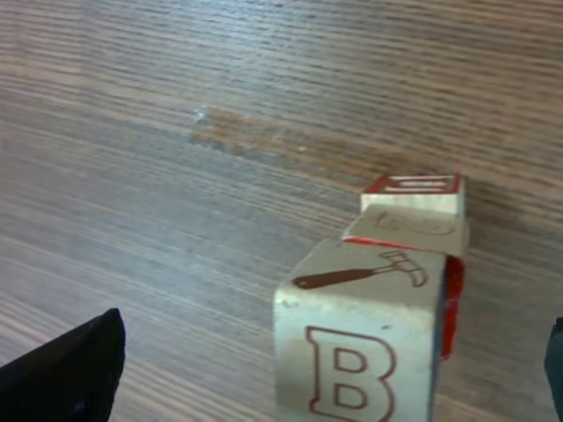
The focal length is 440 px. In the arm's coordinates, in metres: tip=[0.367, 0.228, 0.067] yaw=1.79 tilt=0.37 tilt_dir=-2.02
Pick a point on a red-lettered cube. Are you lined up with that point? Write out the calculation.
Red-lettered cube: pixel (414, 184)
Where the gripper would land: (334, 338)
Error right in the picture ≈ 0.008 m
Error up in the picture ≈ 0.022 m
Picture right, in the arm's axes = (cos(yaw), sin(yaw)) = (cos(1.79), sin(1.79)) = (-0.217, 0.976)
Picture up, in the arm's axes = (-sin(yaw), cos(yaw)) = (-0.976, -0.217)
Move = error right * picture right + error up * picture up = 0.008 * (-0.217, 0.976) + 0.022 * (-0.976, -0.217) = (-0.023, 0.003) m
Target = tip + move = (0.367, 0.228) + (-0.023, 0.003) = (0.344, 0.231) m
Length of the move = sqrt((-0.023)^2 + 0.003^2) = 0.023 m
Lined up (within 0.02 m)? 0.023 >= 0.02, so no
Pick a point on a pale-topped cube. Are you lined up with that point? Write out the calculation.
Pale-topped cube: pixel (408, 227)
Where the gripper would land: (334, 338)
Error right in the picture ≈ 0.011 m
Error up in the picture ≈ 0.017 m
Picture right, in the arm's axes = (cos(yaw), sin(yaw)) = (cos(1.79), sin(1.79)) = (-0.217, 0.976)
Picture up, in the arm's axes = (-sin(yaw), cos(yaw)) = (-0.976, -0.217)
Move = error right * picture right + error up * picture up = 0.011 * (-0.217, 0.976) + 0.017 * (-0.976, -0.217) = (-0.019, 0.007) m
Target = tip + move = (0.367, 0.228) + (-0.019, 0.007) = (0.348, 0.235) m
Length of the move = sqrt((-0.019)^2 + 0.007^2) = 0.02025 m
Lined up (within 0.02 m)? 0.02025 >= 0.02, so no
